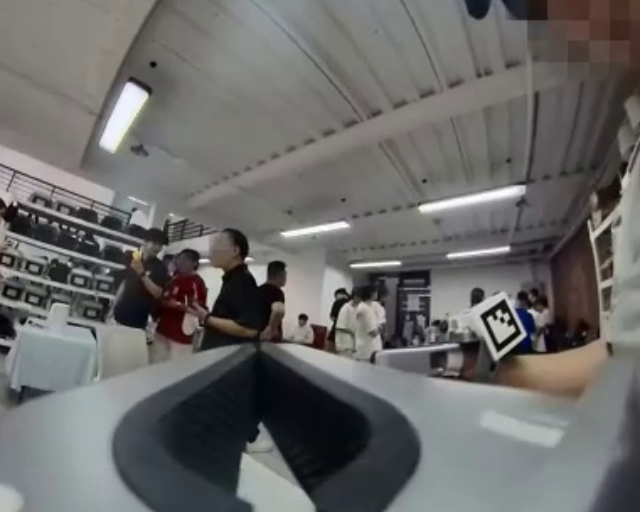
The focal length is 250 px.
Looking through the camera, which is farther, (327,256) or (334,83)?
(327,256)

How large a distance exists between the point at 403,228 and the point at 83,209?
516.2cm

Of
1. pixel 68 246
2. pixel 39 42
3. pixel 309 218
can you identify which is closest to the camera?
pixel 39 42

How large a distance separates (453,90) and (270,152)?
1.87 meters

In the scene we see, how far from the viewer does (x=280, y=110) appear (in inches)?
79.68

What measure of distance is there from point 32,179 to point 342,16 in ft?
29.32

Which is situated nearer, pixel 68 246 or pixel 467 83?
pixel 467 83

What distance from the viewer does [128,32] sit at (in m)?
0.90

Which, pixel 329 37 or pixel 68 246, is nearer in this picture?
pixel 329 37

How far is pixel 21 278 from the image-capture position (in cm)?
166.4

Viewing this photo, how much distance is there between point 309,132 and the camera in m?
2.33

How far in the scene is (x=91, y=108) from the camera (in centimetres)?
144.6

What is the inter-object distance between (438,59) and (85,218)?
414.7 cm

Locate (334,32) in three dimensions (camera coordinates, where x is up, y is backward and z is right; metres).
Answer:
(1.441, -1.333, 0.186)

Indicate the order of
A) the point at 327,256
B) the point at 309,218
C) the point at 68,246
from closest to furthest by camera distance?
the point at 68,246 < the point at 309,218 < the point at 327,256

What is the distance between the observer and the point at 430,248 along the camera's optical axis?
537.2 centimetres

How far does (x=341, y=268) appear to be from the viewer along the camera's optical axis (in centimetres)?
576.9

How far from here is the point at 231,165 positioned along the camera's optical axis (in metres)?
2.88

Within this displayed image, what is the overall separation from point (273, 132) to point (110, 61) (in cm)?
160.1

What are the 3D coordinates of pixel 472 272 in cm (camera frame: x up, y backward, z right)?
(-41.0, -565.0, 342.5)

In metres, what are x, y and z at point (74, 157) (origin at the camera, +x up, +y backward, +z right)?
(1.322, -2.260, -3.316)

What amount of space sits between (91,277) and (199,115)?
248.2cm

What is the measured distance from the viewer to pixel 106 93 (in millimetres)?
1317
